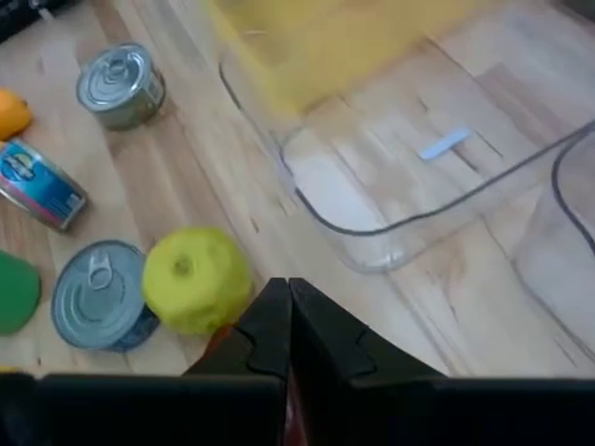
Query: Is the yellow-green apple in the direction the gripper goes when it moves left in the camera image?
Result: Yes.
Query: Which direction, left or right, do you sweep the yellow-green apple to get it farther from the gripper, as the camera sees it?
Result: Left.
